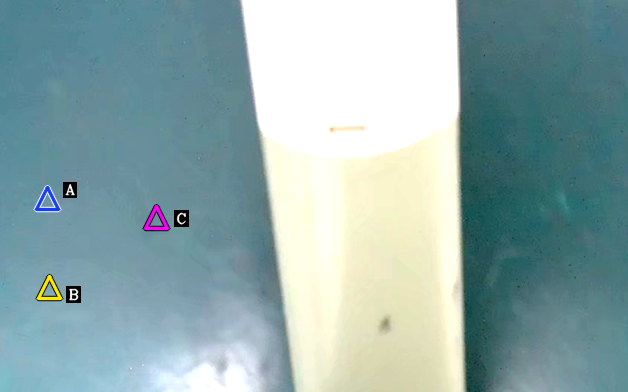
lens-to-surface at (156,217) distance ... 8.7cm.
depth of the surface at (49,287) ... 9.3cm.
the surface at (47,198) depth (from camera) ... 8.9cm.
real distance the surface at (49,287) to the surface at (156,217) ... 2.3cm.
